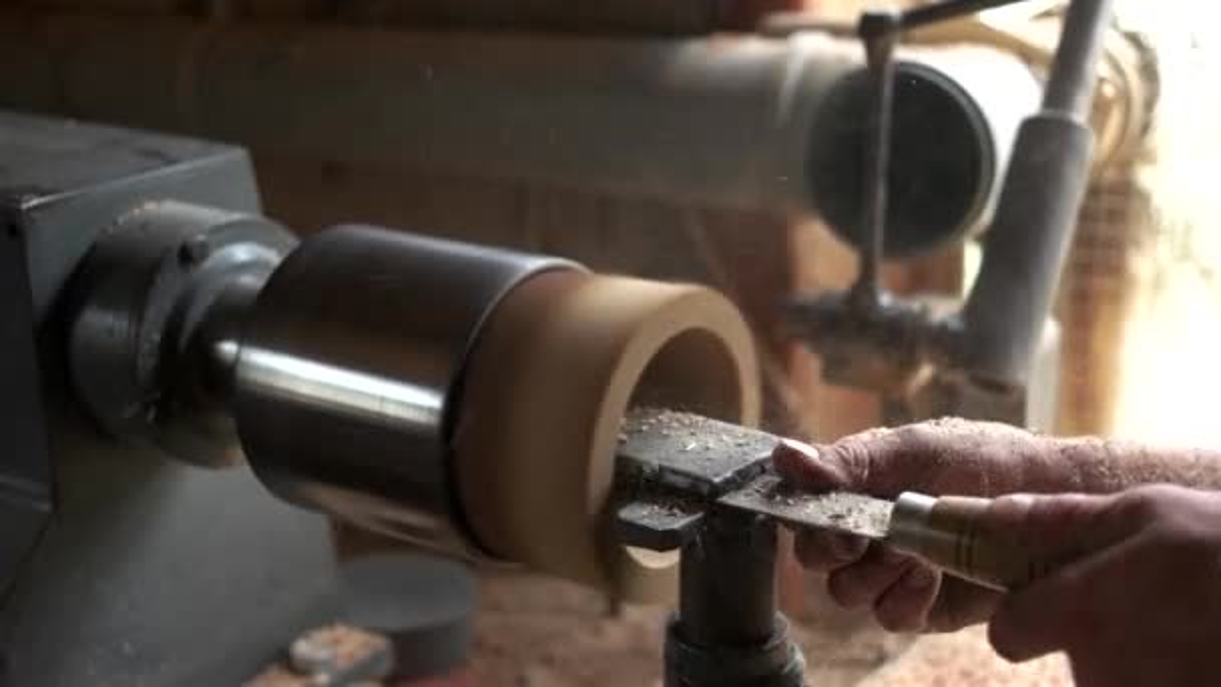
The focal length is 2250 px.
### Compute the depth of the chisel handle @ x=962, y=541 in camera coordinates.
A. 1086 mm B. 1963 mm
A

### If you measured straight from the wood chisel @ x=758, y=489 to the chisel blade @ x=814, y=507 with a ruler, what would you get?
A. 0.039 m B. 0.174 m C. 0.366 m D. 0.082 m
A

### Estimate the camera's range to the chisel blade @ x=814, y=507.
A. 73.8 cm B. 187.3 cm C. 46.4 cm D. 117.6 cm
D

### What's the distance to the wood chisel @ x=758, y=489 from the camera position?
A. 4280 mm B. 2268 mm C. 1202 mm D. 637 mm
C

